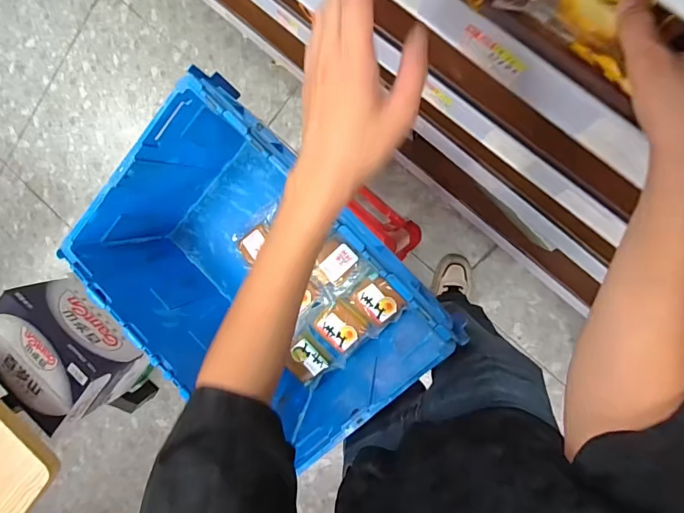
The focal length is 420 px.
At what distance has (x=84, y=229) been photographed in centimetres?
70.0

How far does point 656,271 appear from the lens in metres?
0.334

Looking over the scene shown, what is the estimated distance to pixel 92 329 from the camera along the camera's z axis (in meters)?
1.198

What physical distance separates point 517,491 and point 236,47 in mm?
1454

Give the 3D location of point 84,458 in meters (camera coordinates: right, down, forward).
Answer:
(-1.129, 0.885, 1.672)

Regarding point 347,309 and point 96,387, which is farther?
point 96,387

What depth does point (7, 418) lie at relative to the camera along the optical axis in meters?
0.794

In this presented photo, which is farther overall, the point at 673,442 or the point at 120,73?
the point at 120,73

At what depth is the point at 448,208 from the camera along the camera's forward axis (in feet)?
4.417

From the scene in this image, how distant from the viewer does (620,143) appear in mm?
398

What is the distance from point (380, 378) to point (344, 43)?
0.593 meters

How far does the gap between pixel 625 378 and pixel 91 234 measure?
0.794 meters

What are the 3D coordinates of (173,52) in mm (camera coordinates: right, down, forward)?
(-612, -732, 1438)

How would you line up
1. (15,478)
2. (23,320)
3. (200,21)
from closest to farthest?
1. (15,478)
2. (23,320)
3. (200,21)

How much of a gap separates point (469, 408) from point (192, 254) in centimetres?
70.0

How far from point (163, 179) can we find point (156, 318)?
11.02 inches

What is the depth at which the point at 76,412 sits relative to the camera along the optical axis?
1.103 m

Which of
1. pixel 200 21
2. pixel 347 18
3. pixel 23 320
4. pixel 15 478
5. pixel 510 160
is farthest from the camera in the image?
pixel 200 21

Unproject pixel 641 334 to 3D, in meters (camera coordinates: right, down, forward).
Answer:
(0.220, 0.059, 0.344)

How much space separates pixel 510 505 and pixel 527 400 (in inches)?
12.55

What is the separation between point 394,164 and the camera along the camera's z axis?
1.354 metres

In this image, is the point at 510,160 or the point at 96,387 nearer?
the point at 510,160

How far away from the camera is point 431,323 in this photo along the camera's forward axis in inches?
24.56
